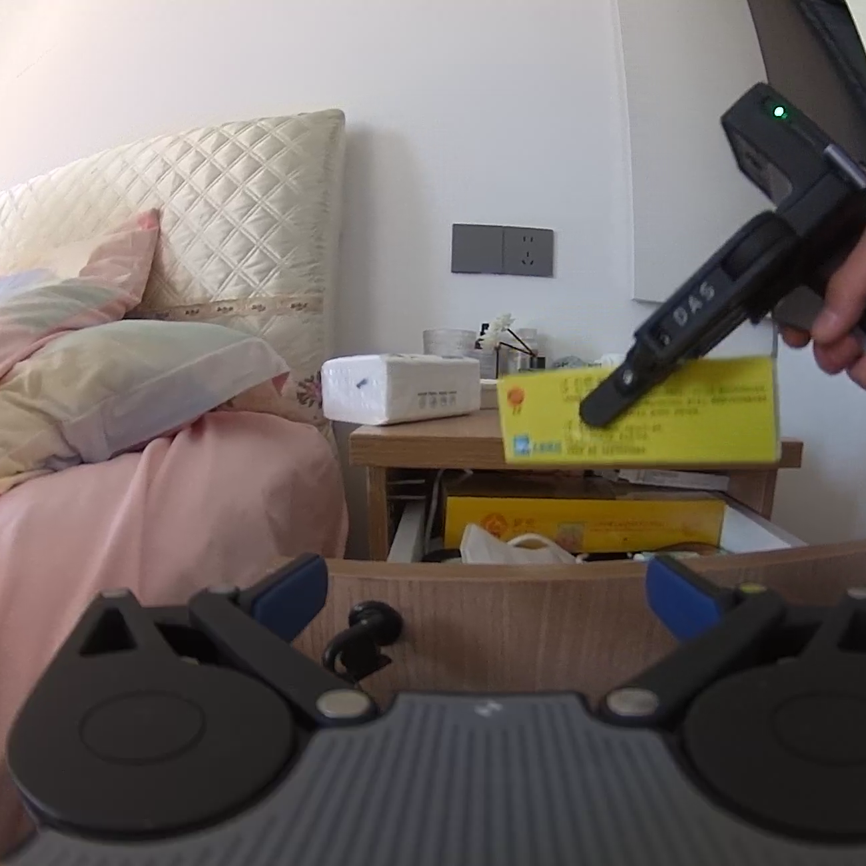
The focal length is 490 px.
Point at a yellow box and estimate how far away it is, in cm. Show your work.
Pixel: (583, 515)
Edge pixels: (584, 552), (585, 479)
Apparent size = √((585 - 584)² + (552 - 479)²) = 73 px
Actual size ≈ 6.7 cm
Distance from the camera = focal length · actual size / apparent size = 490 · 6.7 / 73 = 45.0 cm
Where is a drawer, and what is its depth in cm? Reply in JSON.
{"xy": [483, 627], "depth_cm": 19.5}
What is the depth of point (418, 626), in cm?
19.3
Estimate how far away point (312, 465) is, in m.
0.51
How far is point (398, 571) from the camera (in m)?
0.20
